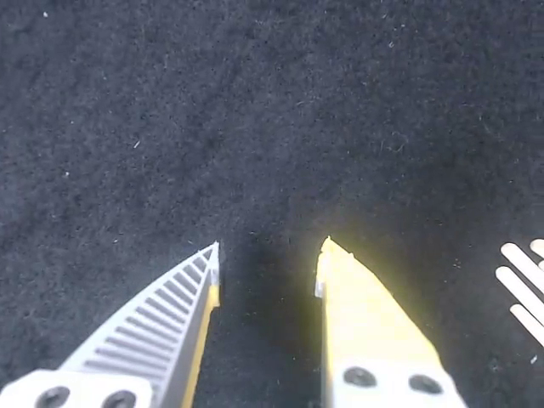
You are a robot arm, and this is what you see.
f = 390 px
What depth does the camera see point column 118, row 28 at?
About 14.1 centimeters from the camera.
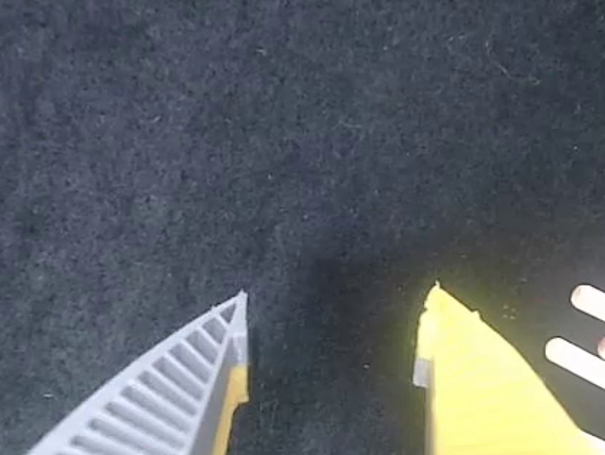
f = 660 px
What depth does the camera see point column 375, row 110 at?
About 14.1 centimeters from the camera.
